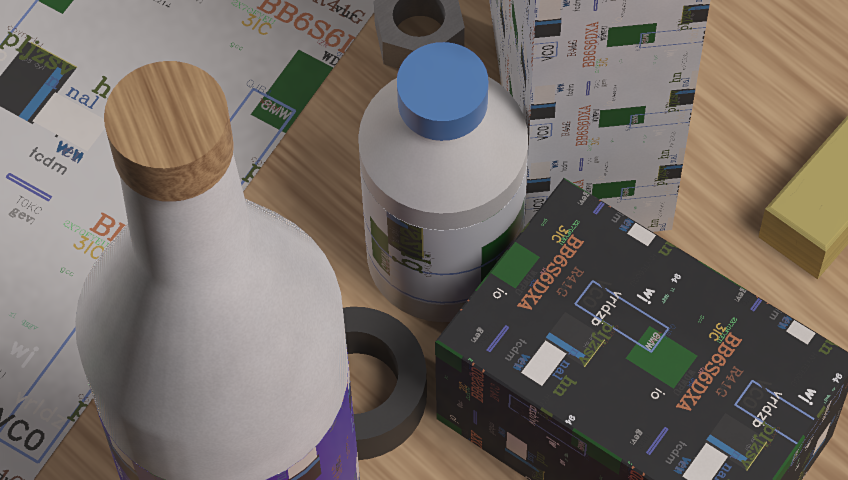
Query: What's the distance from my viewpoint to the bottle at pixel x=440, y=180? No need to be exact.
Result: 82 cm.
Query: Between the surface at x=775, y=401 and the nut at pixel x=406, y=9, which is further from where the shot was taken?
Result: The nut at pixel x=406, y=9.
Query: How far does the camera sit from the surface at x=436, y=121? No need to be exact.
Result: 80 cm.
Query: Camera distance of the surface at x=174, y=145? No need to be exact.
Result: 59 cm.
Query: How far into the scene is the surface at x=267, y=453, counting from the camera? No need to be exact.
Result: 70 cm.
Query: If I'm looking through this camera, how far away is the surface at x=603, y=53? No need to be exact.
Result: 80 cm.
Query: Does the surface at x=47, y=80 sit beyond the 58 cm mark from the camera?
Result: Yes.
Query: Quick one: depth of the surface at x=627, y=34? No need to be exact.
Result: 79 cm.
